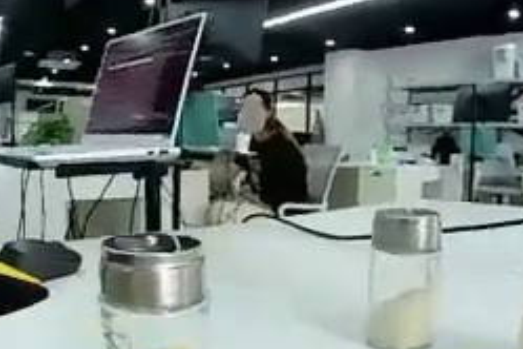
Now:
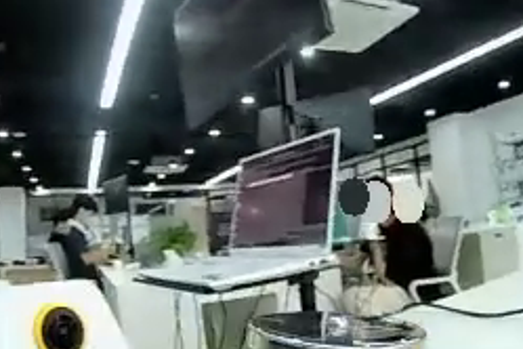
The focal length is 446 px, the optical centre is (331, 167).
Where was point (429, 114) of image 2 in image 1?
[328, 45]
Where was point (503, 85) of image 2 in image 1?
[408, 30]
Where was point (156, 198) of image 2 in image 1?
[47, 94]
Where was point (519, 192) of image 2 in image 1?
[406, 137]
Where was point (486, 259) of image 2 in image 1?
[361, 195]
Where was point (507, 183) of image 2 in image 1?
[395, 127]
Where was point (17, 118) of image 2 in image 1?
out of view
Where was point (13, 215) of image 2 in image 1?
out of view
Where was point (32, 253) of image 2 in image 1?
out of view
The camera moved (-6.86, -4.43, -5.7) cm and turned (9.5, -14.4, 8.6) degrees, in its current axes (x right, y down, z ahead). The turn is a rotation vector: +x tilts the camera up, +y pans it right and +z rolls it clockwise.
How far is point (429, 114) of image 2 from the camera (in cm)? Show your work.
Match in image 1: (328, 45)
Lens distortion: small
Corrected for the turn = (328, 45) rotated by (-9.5, 14.4, -8.6) degrees = (428, 113)
Parallax in x = 428 − 429 = -1 px, too small to triangulate
Depth by eye ≈ 601.5 cm
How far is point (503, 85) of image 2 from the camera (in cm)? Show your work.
Match in image 1: (408, 30)
Lens distortion: too large to triangulate
Depth by eye ≈ 554.9 cm
